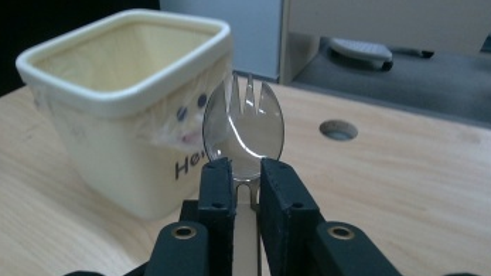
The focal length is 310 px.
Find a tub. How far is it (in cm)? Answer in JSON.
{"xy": [125, 108], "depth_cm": 22.2}
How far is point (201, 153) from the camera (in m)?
0.32
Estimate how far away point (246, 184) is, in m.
0.12
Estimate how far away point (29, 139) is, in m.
0.44
